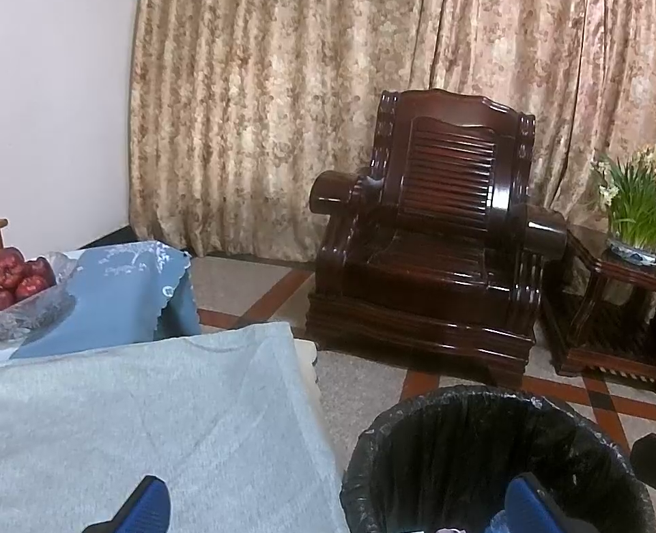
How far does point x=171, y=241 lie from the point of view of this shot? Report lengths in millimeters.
The depth is 2473 mm.
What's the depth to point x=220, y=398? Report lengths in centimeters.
Around 48.2 cm.
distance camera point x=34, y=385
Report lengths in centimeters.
I'd estimate 46.9 cm.
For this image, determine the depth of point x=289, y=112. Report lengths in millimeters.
Roughly 2094 mm from the viewpoint.
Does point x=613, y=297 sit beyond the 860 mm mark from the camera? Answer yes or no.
yes
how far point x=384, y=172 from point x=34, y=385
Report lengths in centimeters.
Straight line: 160.3 cm.
